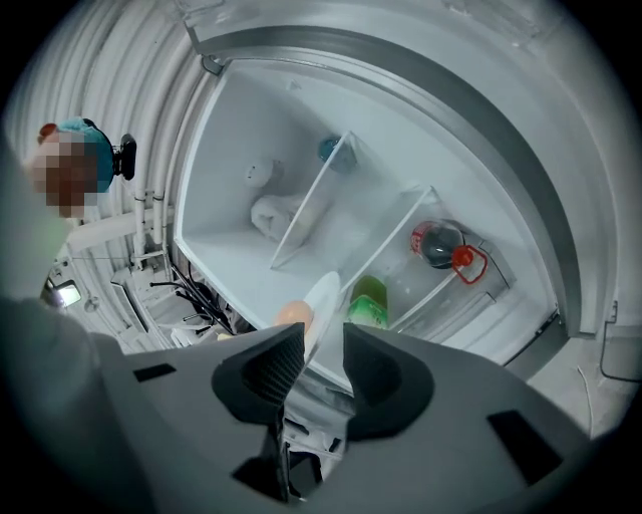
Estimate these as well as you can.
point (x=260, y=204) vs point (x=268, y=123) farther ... Point (x=260, y=204)
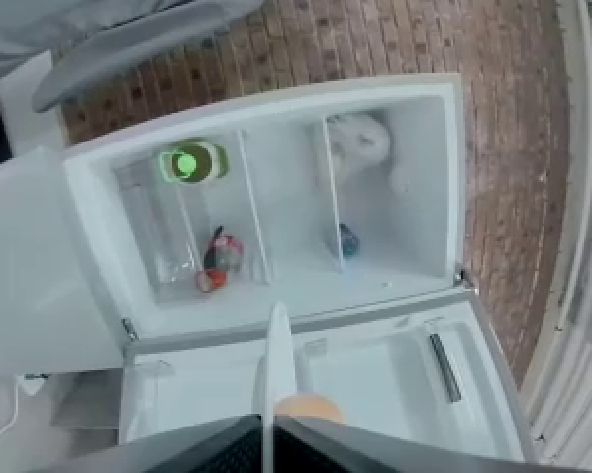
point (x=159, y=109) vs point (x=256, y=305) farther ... Point (x=159, y=109)
